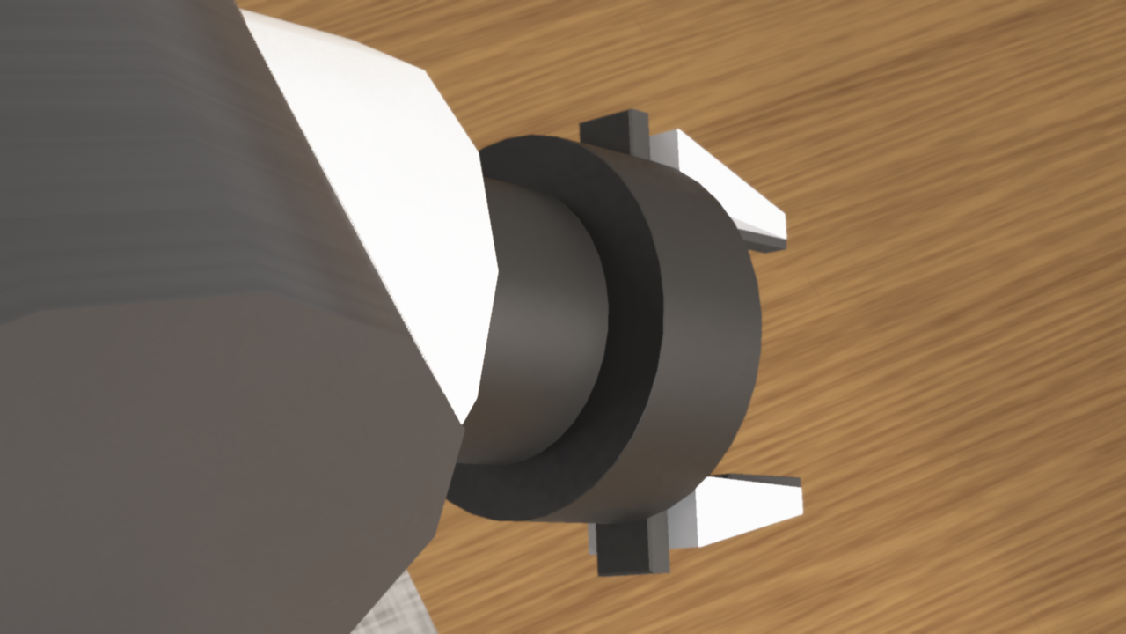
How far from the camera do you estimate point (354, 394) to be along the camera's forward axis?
21.7 cm

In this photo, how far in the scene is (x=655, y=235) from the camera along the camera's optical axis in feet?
1.049

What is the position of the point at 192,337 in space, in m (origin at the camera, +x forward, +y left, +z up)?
(0.195, 0.038, -0.002)

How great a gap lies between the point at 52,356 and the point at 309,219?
39mm

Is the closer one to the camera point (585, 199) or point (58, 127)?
point (58, 127)

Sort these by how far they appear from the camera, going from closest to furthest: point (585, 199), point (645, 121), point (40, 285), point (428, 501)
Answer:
point (40, 285), point (428, 501), point (585, 199), point (645, 121)

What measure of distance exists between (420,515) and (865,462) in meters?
1.539

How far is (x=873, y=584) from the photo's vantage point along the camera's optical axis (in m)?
1.681

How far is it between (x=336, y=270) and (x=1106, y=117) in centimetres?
189.8

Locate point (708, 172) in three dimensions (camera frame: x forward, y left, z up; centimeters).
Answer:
(37.2, -2.9, 2.9)

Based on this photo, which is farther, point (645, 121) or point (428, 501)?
point (645, 121)

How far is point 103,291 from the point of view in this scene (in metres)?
0.185

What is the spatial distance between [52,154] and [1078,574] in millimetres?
1601

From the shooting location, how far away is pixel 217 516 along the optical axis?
0.735 ft

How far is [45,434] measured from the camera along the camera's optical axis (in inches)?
7.71

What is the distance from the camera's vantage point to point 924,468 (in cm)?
175.0

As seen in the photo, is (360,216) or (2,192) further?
(360,216)

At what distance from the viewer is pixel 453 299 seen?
0.884 ft

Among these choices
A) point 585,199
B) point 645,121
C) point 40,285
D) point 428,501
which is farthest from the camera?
point 645,121

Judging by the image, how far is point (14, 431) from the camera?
19.3cm

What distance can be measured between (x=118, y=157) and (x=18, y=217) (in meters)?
0.015

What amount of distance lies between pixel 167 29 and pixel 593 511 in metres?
0.142

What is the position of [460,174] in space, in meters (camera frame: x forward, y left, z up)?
(0.276, 0.015, 0.021)
